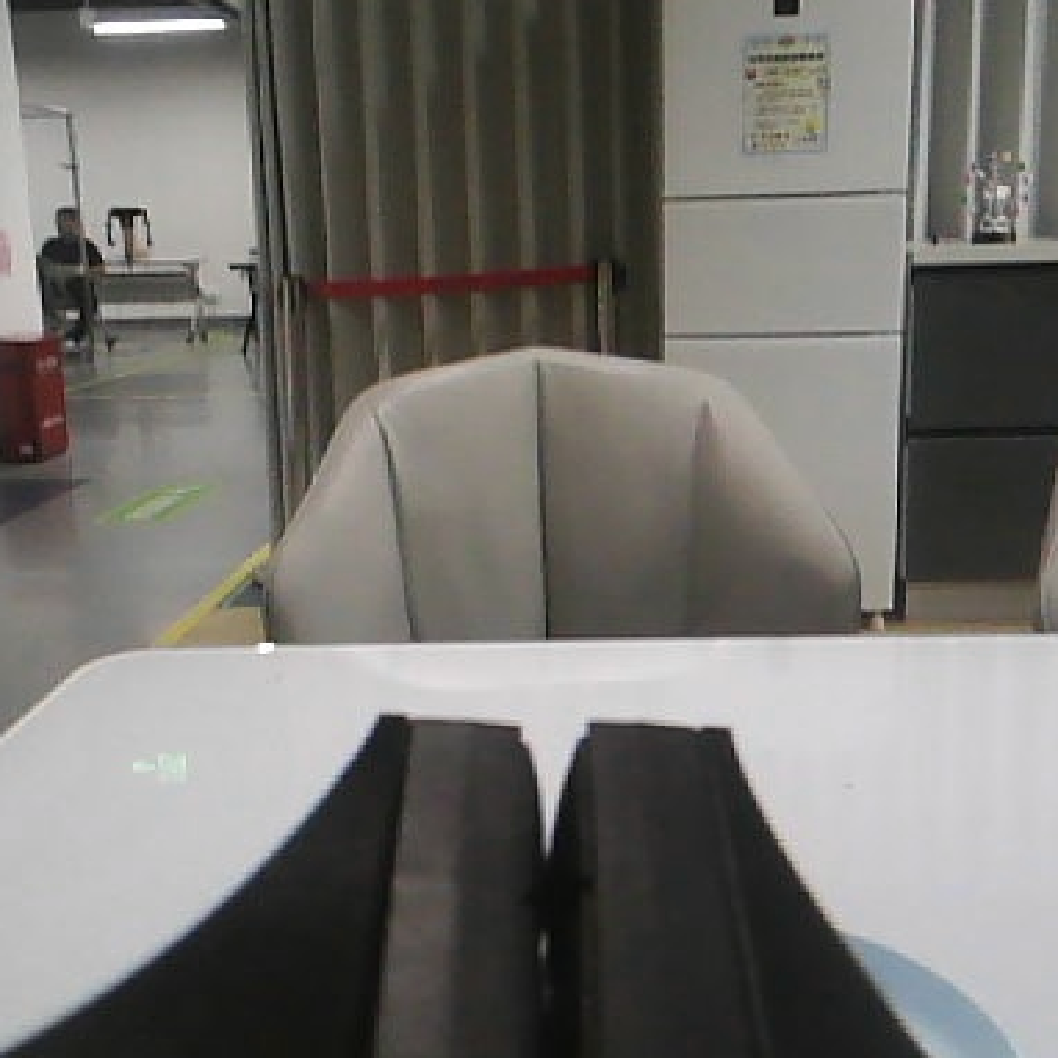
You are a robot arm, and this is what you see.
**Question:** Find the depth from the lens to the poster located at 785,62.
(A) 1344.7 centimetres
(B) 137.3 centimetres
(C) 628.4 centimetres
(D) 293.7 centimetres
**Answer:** (D) 293.7 centimetres

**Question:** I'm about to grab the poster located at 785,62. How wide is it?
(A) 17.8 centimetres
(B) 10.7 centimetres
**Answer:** (A) 17.8 centimetres

